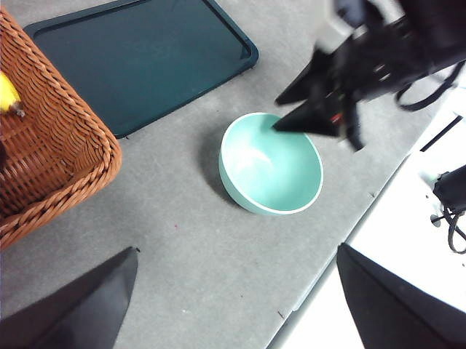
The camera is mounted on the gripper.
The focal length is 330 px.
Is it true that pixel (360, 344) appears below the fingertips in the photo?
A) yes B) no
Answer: A)
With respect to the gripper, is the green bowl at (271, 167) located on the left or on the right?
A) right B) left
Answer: A)
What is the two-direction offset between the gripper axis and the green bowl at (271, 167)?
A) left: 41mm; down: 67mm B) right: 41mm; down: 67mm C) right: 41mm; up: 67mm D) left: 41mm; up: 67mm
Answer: B)
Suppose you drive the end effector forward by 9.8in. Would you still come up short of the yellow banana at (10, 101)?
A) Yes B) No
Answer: B)
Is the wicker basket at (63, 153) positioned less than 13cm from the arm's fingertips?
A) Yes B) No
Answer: B)
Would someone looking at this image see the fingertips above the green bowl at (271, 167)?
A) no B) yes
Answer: A)
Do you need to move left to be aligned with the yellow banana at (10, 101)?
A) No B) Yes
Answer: B)
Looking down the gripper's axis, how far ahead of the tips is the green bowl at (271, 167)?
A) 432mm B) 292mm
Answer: B)
